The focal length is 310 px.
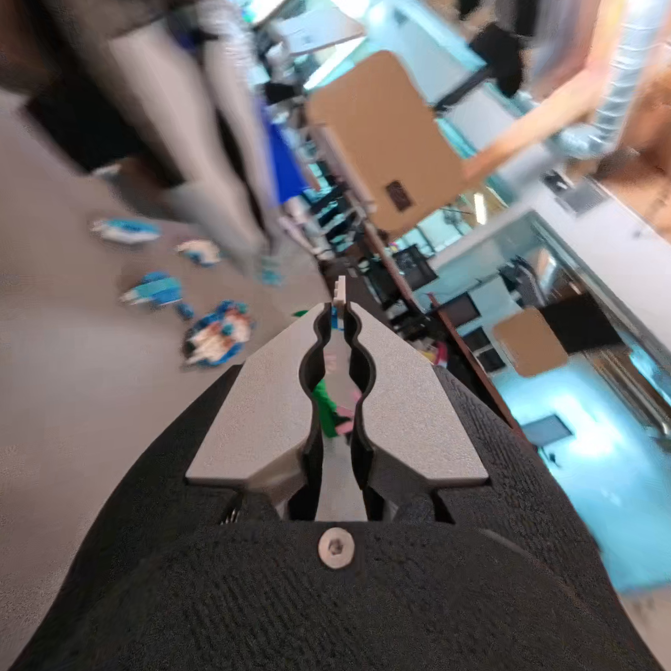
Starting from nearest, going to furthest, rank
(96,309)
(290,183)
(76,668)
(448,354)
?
(76,668)
(96,309)
(290,183)
(448,354)

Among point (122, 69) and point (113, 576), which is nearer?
point (113, 576)

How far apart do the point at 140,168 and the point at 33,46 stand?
3.9cm

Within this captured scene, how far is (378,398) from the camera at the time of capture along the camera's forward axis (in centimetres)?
8.4

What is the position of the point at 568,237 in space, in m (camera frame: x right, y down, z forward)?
(2.679, -1.139, 3.501)

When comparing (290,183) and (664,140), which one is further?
(664,140)

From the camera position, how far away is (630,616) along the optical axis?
106.96 inches

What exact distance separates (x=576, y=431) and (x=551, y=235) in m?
2.229

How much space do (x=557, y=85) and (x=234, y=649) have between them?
4.092 m

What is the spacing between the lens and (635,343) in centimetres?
325.0

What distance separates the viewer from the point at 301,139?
84.0cm

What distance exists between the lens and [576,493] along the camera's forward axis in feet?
10.116

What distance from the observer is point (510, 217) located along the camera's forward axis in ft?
12.626

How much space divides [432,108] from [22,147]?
3.062ft

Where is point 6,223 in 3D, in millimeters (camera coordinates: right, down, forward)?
(-182, -63, 174)

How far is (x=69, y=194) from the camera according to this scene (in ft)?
0.724

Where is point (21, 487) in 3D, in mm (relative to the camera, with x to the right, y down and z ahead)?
(-126, 61, 127)

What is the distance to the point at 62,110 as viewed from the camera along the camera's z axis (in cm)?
9.9

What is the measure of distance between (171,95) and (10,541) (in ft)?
0.563

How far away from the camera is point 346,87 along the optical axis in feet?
2.154

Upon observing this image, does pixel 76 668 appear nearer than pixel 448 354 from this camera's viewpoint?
Yes

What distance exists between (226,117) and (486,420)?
156mm

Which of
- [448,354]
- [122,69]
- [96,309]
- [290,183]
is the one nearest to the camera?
[122,69]
